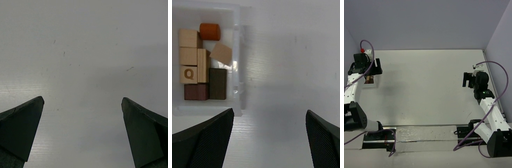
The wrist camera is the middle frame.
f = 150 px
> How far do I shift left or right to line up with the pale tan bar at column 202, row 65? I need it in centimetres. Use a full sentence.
For the fingers to line up with the pale tan bar at column 202, row 65, the hand should shift 12.2 cm left.
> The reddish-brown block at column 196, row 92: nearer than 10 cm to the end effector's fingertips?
no
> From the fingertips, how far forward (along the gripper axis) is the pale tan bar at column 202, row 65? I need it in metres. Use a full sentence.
In the pointing direction, the distance still to close between the jaws and the pale tan bar at column 202, row 65 is 0.124 m.
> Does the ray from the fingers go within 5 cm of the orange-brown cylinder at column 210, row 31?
no
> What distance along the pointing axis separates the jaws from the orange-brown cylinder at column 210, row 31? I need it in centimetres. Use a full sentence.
The gripper's remaining advance to be level with the orange-brown cylinder at column 210, row 31 is 16.8 cm.
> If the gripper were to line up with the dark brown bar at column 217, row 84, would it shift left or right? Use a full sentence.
The side of the gripper that the dark brown bar at column 217, row 84 is on is the left.
